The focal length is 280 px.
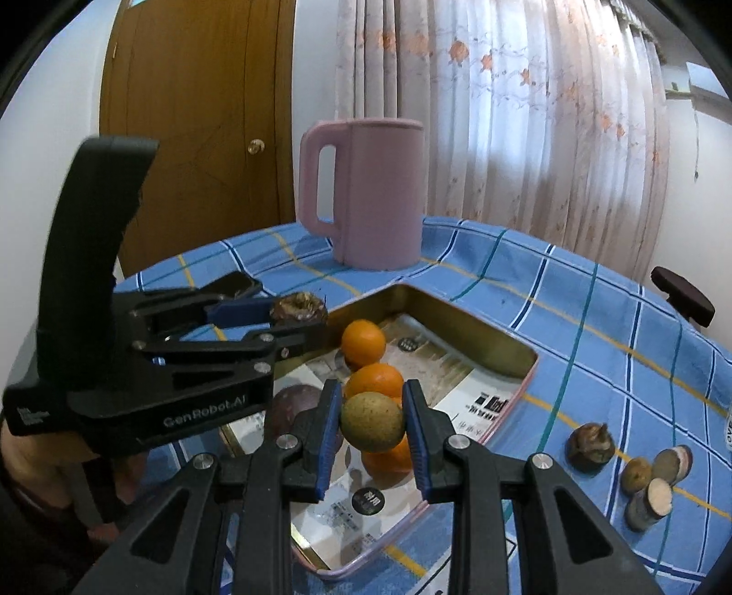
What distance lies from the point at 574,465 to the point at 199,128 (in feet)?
3.951

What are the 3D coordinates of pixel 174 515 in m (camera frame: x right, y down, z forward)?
(-0.049, 0.051, 0.044)

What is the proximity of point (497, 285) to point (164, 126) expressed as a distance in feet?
3.672

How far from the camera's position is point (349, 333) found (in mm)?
223

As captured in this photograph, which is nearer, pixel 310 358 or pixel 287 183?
pixel 310 358

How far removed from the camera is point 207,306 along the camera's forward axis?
6.00 inches

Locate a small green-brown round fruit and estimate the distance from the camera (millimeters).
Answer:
(371, 420), 100 millimeters

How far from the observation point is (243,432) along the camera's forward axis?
168 millimetres

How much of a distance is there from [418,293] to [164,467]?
257 millimetres

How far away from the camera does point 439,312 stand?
246 millimetres

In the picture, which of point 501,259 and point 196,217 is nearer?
point 501,259

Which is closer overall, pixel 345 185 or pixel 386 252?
pixel 345 185

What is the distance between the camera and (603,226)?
45.86 inches

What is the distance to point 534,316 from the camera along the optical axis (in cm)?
29.5

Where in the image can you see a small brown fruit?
(637, 473)

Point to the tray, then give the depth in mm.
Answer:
[481, 327], 215 mm

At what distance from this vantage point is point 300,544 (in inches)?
4.31

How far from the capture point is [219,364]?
9.6cm

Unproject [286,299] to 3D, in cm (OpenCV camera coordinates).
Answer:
(-5.3, -1.0, 17.4)

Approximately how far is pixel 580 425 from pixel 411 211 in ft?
1.071
